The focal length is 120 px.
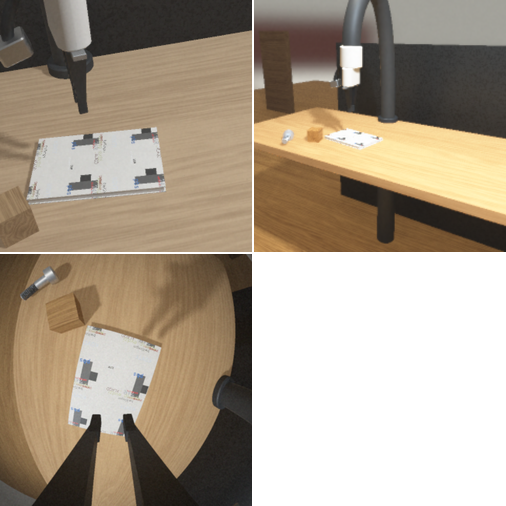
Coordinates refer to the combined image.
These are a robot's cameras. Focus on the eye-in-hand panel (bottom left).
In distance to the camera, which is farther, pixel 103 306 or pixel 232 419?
pixel 232 419

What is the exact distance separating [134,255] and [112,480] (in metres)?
0.59

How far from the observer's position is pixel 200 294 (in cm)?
17.5

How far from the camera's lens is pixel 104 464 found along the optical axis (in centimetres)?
24.5

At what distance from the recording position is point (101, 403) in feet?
0.62

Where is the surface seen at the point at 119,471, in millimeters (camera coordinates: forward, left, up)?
(260, 11, -260)

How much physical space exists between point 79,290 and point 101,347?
0.370 feet

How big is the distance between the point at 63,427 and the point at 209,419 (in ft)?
1.21

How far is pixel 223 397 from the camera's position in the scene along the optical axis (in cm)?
21.0

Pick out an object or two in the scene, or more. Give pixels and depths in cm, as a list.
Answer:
- bolt (41, 283): 10.9 cm
- cube (64, 313): 11.9 cm
- book (111, 379): 18.2 cm

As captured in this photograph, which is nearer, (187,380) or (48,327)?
(48,327)

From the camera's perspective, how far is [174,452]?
27.0 centimetres

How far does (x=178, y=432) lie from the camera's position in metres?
0.25

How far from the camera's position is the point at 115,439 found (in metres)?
0.23

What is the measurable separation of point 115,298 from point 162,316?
0.09 meters

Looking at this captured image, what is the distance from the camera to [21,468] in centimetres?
98.0

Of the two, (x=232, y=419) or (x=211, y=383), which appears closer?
(x=211, y=383)

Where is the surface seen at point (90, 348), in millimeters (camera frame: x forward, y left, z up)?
(166, 54, 48)
